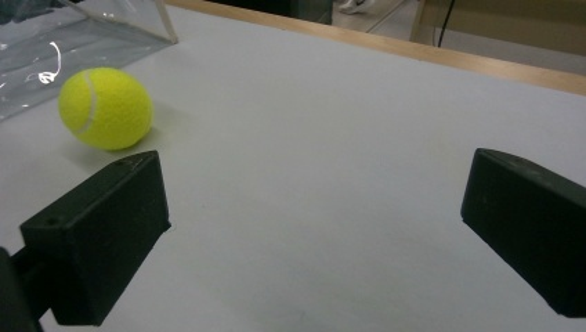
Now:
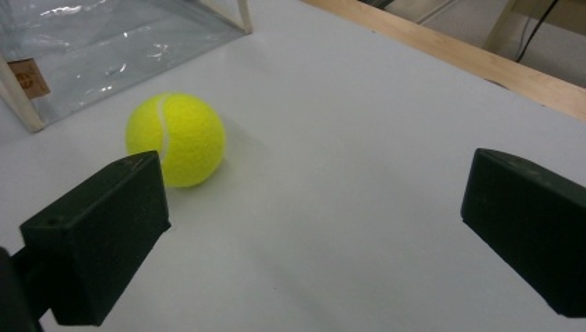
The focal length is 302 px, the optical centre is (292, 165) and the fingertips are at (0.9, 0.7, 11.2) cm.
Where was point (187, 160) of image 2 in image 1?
[115, 114]
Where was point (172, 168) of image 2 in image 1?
[102, 122]
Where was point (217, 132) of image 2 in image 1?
[141, 94]
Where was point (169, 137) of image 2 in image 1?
[96, 95]
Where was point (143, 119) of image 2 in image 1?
[72, 85]
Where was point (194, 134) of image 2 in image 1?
[118, 93]
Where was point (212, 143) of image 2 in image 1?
[137, 102]
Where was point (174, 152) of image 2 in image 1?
[102, 108]
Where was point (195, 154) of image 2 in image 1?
[122, 109]
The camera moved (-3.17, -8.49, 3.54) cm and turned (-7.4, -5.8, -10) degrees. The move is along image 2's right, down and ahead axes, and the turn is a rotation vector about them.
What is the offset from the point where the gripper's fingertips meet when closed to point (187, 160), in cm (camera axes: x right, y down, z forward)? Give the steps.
In image 1: (115, 114)
Lens distortion: small
Without the rotation = (115, 114) rotated by (7.4, 5.8, 10) degrees = (163, 49)
Parallax in y = 49 - 160 = -111 px
Pixels from centre = 49 - 165 = -116 px
Depth = (focal length * move down - pixels from centre * move ahead) / parallax = (302 * (-8.49) - (-116) * 3.54) / (-111) = (-2563.98 - (-410.64)) / (-111) = -2153.34 / (-111) = 19.4 cm
Right of the camera = (x - centre x) * depth / focal length = (187 - 292) * 19.4 / 302 = -6.7 cm
Down from the camera = (y - centre y) * depth / focal length = (160 - 165) * 19.4 / 302 = -0.3 cm
Offset = (right, down, depth) - fingertips = (-6.7, -0.3, 19.4) - (0.9, 0.7, 11.2) = (-7.6, -1.0, 8.2) cm
Between the fingers? no
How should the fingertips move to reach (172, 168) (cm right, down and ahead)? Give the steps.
In image 1: (102, 122)
Lens distortion: small
Without the rotation = (102, 122) rotated by (7.4, 5.8, 10) degrees = (150, 55)
Parallax in y = 55 - 168 = -113 px
Pixels from centre = 55 - 165 = -110 px
Depth = (focal length * move down - pixels from centre * move ahead) / parallax = (302 * (-8.49) - (-110) * 3.54) / (-113) = (-2563.98 - (-389.4)) / (-113) = -2174.58 / (-113) = 19.2 cm
Right of the camera = (x - centre x) * depth / focal length = (172 - 292) * 19.2 / 302 = -7.6 cm
Down from the camera = (y - centre y) * depth / focal length = (168 - 165) * 19.2 / 302 = 0.2 cm
Offset = (right, down, depth) - fingertips = (-7.6, 0.2, 19.2) - (0.9, 0.7, 11.2) = (-8.5, -0.5, 8.0) cm
Between the fingers? no
